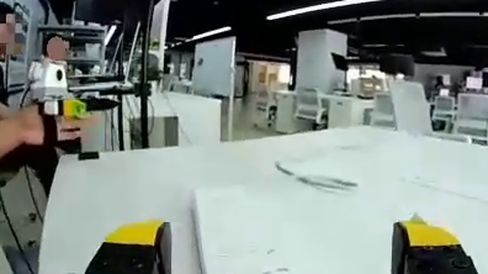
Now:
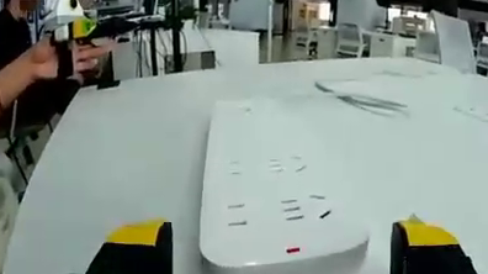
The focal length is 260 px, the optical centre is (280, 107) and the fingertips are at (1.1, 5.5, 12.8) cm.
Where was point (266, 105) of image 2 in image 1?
[236, 190]
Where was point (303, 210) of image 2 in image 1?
out of view
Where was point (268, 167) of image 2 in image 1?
[246, 249]
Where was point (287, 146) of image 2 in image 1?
[258, 227]
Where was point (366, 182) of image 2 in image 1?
[322, 253]
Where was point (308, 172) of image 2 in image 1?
[276, 252]
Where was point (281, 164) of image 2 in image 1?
[256, 245]
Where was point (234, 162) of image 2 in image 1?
[221, 246]
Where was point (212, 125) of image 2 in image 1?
[198, 213]
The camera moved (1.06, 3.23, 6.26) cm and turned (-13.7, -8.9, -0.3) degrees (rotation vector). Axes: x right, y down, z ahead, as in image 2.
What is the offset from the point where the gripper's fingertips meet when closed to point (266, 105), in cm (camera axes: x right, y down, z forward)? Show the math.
Match in image 1: (236, 190)
Lens distortion: too large to triangulate
Depth ≈ 25.9 cm
Right of the camera = (x - centre x) * depth / focal length = (266 - 280) * 25.9 / 260 = -1.4 cm
Down from the camera = (y - centre y) * depth / focal length = (105 - 107) * 25.9 / 260 = -0.2 cm
Offset = (right, down, depth) - fingertips = (-1.4, -0.2, 25.9) - (1.1, 5.5, 12.8) = (-2.5, -5.7, 13.1) cm
Would closing now pinch that exact spot? no
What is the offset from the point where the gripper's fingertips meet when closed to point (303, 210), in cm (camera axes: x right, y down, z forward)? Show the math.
Match in image 1: out of view, so can't triangulate
Depth ≈ 10.9 cm
Right of the camera ≈ 1.0 cm
Down from the camera ≈ 4.6 cm
Offset = (right, down, depth) - fingertips = (1.0, 4.6, 10.9) - (1.1, 5.5, 12.8) = (-0.1, -0.9, -1.9) cm
Would closing now pinch that exact spot? yes
